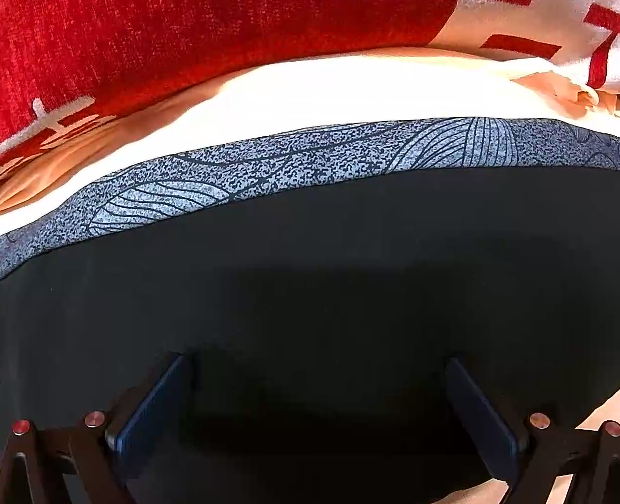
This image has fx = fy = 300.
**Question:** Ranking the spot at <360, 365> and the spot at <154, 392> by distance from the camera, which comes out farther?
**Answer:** The spot at <360, 365>

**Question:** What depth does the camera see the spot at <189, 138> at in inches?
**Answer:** 6.1 inches

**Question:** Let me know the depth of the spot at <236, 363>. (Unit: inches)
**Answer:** 4.7 inches

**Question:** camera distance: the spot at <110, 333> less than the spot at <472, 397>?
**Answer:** No

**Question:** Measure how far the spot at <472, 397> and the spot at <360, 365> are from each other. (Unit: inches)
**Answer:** 1.9 inches

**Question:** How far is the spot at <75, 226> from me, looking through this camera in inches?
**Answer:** 5.8 inches

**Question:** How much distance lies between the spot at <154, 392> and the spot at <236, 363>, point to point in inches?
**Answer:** 1.6 inches

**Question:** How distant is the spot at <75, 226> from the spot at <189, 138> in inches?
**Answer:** 3.6 inches

